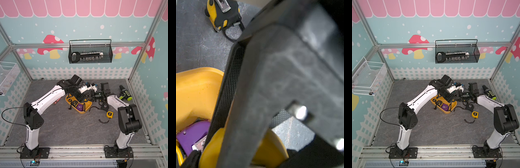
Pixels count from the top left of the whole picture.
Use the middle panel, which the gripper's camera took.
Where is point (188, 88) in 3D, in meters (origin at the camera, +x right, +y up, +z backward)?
(-0.139, -0.007, -0.244)

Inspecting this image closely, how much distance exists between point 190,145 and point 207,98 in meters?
0.08

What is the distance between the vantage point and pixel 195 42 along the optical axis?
25.6 cm

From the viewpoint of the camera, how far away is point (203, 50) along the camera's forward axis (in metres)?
0.26

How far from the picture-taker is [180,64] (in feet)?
0.80

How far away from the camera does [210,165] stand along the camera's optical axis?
6.7 centimetres

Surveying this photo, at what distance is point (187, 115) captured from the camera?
0.24 meters

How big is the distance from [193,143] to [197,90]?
9.2 cm

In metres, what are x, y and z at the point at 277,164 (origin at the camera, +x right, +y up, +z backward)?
(0.007, -0.034, -0.064)

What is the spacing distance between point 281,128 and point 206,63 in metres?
0.21

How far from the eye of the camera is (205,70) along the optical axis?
20.5 cm

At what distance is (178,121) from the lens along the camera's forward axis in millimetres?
234

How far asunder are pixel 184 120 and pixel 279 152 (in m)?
0.23

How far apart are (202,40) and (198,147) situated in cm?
19.0

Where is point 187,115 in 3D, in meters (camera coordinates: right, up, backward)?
(-0.138, -0.056, -0.241)

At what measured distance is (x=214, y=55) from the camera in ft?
0.88

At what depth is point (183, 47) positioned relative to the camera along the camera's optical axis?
0.25 m
